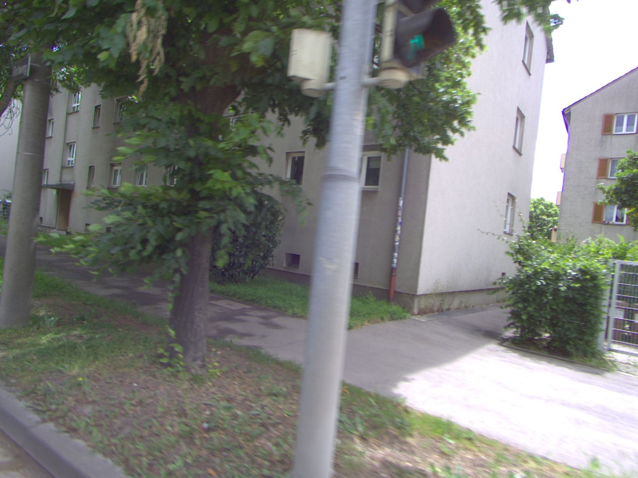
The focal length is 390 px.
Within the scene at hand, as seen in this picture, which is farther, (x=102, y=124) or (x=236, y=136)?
(x=102, y=124)

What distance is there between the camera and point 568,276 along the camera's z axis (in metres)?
6.79

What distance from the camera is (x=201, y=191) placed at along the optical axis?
3129 millimetres

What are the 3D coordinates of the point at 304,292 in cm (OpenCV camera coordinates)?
(-32, 114, 863)

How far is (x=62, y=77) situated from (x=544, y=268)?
23.6 ft

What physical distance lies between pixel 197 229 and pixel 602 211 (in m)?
28.3

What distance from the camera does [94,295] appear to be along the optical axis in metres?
6.39

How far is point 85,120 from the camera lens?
799 inches

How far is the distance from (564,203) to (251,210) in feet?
91.9

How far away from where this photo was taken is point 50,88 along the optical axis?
15.2ft

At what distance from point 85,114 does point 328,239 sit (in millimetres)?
22244

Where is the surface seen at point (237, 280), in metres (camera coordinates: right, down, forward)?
(-2.02, 1.00, 9.98)

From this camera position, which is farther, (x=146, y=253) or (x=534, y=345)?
(x=534, y=345)

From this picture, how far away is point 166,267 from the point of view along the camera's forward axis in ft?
10.2

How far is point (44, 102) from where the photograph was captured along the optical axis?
4524 millimetres

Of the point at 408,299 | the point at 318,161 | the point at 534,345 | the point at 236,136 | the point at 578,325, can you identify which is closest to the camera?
the point at 236,136

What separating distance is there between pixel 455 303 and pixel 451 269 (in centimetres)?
112

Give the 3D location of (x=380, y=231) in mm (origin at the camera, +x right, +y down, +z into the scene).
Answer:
(1391, -162, 8835)

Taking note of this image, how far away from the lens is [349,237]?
213 centimetres

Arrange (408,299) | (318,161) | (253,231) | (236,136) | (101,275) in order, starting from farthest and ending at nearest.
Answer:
(318,161) → (408,299) → (253,231) → (236,136) → (101,275)

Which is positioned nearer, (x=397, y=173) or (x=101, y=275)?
(x=101, y=275)

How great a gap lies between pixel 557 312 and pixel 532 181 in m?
10.0

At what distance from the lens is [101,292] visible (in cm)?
711
